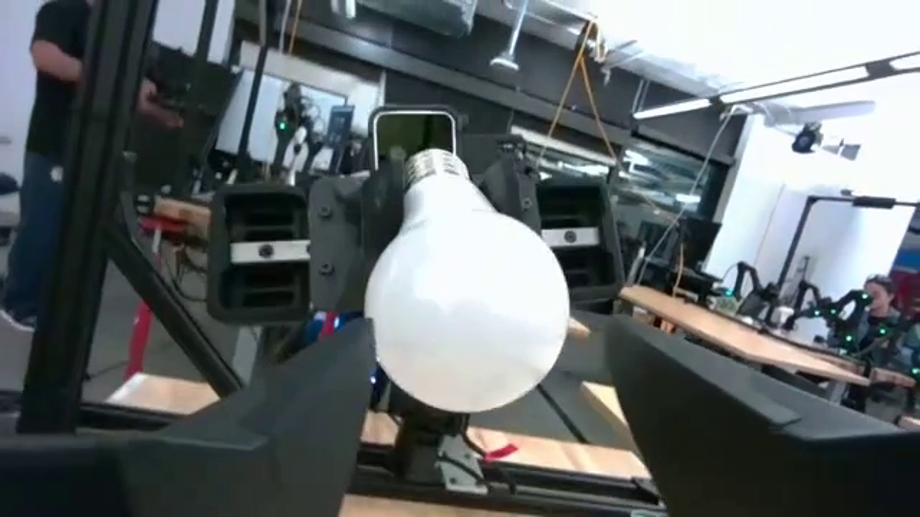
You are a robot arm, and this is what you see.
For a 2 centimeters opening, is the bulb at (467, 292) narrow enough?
No.
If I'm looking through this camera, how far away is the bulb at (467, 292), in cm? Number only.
11.6
